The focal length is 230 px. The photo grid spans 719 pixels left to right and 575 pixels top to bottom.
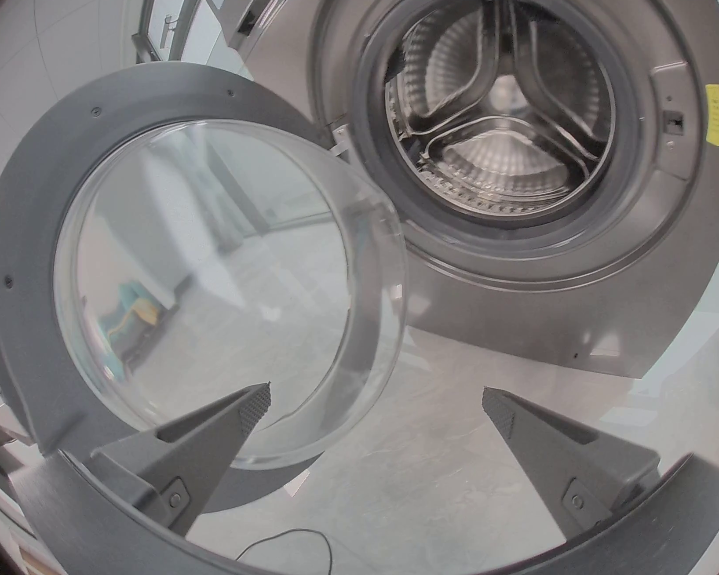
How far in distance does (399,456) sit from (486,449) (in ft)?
0.57

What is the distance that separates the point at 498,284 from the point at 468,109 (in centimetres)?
37.4

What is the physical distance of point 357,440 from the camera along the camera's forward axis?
0.48m

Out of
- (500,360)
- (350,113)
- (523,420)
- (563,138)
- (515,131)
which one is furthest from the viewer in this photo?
(500,360)

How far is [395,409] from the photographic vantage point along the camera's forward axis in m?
0.49

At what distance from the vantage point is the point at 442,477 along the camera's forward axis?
0.34 m

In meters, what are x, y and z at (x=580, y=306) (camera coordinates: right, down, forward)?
(0.302, 0.031, 0.235)

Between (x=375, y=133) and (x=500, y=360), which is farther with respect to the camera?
(x=500, y=360)

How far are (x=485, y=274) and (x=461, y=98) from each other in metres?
0.38

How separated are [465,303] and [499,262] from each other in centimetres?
12.2

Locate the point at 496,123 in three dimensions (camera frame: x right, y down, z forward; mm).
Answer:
(279, -336, 354)

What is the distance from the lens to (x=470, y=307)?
0.39 m

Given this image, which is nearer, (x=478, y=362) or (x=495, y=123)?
(x=495, y=123)

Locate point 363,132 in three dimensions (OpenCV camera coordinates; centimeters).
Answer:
(0.4, -19.1, 24.8)

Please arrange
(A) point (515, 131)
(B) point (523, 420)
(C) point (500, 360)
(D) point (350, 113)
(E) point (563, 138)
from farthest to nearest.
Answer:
(C) point (500, 360) > (A) point (515, 131) > (E) point (563, 138) > (D) point (350, 113) > (B) point (523, 420)

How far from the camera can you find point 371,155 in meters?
0.27

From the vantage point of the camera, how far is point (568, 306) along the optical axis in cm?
24.8

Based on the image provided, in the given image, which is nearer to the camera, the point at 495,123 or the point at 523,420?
the point at 523,420

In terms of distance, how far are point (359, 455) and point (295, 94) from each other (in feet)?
2.25

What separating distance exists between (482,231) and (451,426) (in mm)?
381

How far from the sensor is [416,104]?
433 mm

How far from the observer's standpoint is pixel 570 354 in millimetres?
306

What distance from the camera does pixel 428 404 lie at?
46.4cm
